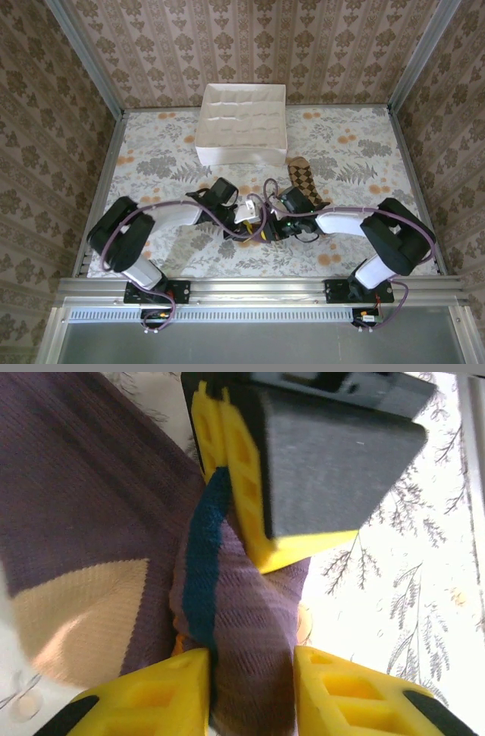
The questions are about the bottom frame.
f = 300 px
Comparing the dark purple sock at pixel [92, 485] and the point at [430, 429], the smaller distance from the camera belongs to the dark purple sock at pixel [92, 485].
Between the point at [281, 684] and the point at [122, 460], the one closer to the camera is the point at [281, 684].
Out of the point at [460, 407] and the point at [320, 466], closest to the camera is the point at [320, 466].
Along the camera's viewing axis, the point at [52, 561] is 10.3 cm out.
The distance between the camera and the point at [36, 522] comes out to 10.7 cm.
